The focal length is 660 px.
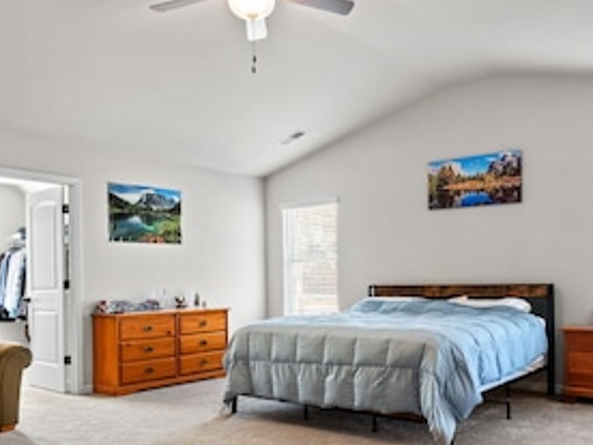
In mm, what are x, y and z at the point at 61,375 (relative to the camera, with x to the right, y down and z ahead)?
(-2265, 1495, 6472)

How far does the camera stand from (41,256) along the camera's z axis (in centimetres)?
676

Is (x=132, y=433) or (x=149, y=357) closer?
(x=132, y=433)

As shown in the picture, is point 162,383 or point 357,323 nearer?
point 357,323

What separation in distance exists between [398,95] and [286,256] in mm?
2458

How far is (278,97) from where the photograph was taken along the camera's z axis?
624cm

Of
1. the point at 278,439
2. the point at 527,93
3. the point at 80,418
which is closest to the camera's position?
the point at 278,439

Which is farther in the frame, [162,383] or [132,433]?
[162,383]

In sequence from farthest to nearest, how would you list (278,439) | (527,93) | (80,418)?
1. (527,93)
2. (80,418)
3. (278,439)

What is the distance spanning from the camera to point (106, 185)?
674cm

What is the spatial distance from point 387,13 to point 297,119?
2.17 meters

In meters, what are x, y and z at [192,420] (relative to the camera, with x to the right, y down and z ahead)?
(-0.79, 1.51, 4.99)

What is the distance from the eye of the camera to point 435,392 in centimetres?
392

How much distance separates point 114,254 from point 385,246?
278 centimetres

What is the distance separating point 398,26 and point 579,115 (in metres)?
1.97

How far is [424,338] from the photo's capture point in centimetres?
410

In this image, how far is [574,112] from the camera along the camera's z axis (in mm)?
5841

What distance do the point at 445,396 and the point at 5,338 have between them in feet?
19.8

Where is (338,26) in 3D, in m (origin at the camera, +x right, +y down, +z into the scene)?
(0.33, -1.44, 5.13)

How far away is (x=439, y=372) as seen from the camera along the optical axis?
13.0 feet

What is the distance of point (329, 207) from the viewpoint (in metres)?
7.72

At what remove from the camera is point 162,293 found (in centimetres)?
714

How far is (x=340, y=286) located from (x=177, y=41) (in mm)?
3414
